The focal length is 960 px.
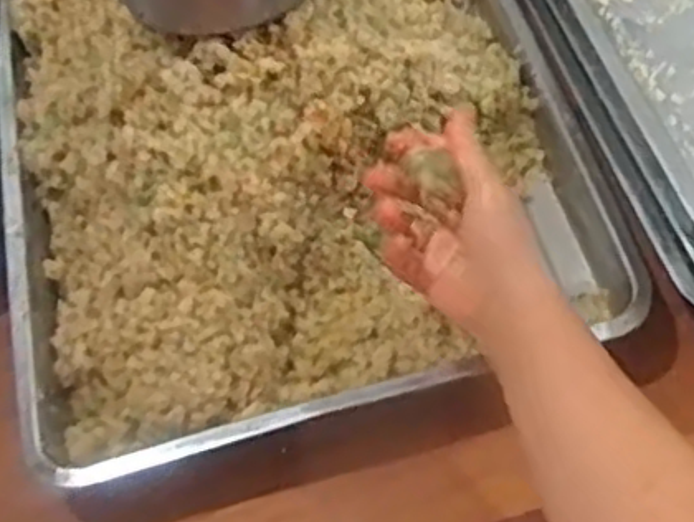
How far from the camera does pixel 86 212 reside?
0.671 m

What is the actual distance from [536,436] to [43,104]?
17.47 inches

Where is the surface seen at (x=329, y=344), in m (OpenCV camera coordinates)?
(-0.011, 0.054, 0.621)

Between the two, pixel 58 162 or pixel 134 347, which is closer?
pixel 134 347

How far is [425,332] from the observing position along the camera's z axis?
609 millimetres

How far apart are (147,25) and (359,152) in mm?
173

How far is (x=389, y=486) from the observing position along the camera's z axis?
0.572m

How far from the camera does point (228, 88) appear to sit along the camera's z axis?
0.636 m

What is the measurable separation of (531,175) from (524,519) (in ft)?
0.841

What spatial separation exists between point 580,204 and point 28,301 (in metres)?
0.369

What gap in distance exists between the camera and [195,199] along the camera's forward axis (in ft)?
2.002

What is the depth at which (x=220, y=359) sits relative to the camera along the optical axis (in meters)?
0.583

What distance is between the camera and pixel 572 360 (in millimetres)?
483

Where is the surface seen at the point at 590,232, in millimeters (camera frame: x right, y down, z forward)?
(167, -20, 646)

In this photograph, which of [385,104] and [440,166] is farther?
[385,104]

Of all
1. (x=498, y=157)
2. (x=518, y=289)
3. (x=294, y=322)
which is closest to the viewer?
(x=518, y=289)

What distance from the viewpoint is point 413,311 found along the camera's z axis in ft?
2.038

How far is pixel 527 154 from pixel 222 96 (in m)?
0.222

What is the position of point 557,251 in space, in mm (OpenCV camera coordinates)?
(146, -6, 653)

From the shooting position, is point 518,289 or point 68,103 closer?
point 518,289

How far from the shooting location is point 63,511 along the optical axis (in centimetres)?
59.9

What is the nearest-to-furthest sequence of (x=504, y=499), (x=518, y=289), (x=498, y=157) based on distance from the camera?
1. (x=518, y=289)
2. (x=504, y=499)
3. (x=498, y=157)

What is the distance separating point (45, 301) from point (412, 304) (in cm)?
24.3
